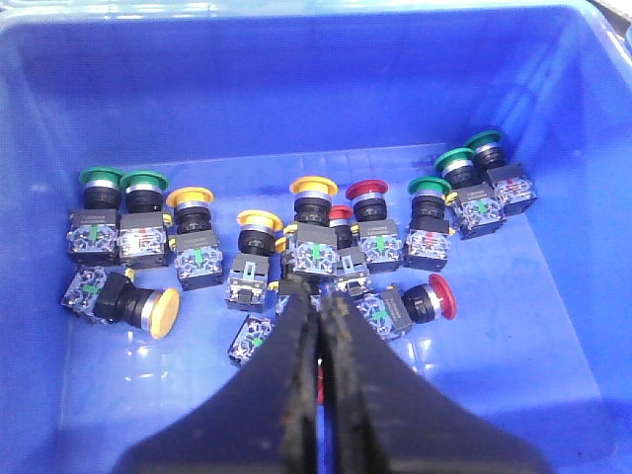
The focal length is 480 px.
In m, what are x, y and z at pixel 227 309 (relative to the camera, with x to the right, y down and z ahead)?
(-0.071, 0.075, 0.384)

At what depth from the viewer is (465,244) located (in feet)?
1.414

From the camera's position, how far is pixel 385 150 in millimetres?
474

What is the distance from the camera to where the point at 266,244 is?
0.383m

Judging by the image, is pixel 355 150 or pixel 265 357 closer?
pixel 265 357

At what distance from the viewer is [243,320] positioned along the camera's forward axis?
1.249 ft

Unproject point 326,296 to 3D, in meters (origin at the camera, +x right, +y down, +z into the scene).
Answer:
(0.002, 0.019, 0.115)

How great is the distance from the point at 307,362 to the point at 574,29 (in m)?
0.368

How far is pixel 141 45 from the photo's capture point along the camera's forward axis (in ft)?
1.087

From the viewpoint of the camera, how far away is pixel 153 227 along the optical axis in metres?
0.383

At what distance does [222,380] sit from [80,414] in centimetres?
9.8

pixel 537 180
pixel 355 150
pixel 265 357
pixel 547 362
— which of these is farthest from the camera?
pixel 355 150

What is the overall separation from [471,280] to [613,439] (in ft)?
0.494

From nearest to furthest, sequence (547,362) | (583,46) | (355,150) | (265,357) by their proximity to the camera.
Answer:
(265,357), (583,46), (547,362), (355,150)

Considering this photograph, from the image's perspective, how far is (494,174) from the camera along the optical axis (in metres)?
0.434

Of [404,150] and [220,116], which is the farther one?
[404,150]

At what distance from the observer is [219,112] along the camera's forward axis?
1.306 feet

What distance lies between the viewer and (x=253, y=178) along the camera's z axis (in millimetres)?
447

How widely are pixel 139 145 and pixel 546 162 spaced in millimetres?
348

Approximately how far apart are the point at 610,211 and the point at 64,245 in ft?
1.326

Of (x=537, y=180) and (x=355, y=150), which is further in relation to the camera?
(x=355, y=150)

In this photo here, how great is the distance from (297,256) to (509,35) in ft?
0.763

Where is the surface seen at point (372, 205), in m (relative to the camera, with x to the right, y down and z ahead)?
(0.048, -0.008, 0.411)
